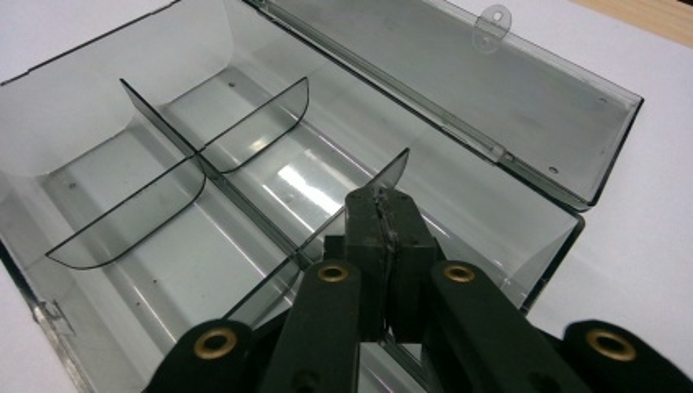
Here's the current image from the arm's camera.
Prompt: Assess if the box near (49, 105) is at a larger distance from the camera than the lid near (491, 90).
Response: No.

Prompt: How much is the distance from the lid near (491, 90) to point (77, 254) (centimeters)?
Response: 20.2

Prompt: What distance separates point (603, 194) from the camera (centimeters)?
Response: 16.0

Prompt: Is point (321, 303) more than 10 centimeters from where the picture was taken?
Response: No.

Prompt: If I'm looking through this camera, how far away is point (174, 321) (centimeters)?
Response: 13.0

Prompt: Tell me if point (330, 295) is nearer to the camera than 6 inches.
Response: Yes.

